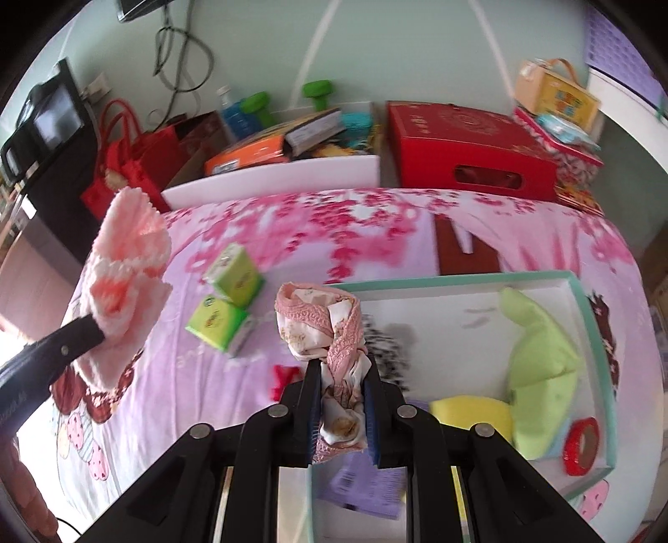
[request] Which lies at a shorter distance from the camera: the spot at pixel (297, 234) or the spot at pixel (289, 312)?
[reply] In the comparison between the spot at pixel (297, 234) and the spot at pixel (289, 312), the closer to the camera is the spot at pixel (289, 312).
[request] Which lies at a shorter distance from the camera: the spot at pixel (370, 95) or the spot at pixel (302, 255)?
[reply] In the comparison between the spot at pixel (370, 95) and the spot at pixel (302, 255), the closer to the camera is the spot at pixel (302, 255).
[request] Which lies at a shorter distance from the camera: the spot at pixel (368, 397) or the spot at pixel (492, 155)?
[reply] In the comparison between the spot at pixel (368, 397) and the spot at pixel (492, 155), the closer to the camera is the spot at pixel (368, 397).
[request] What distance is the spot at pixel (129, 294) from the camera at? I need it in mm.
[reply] The picture puts the spot at pixel (129, 294) at a depth of 106 mm.
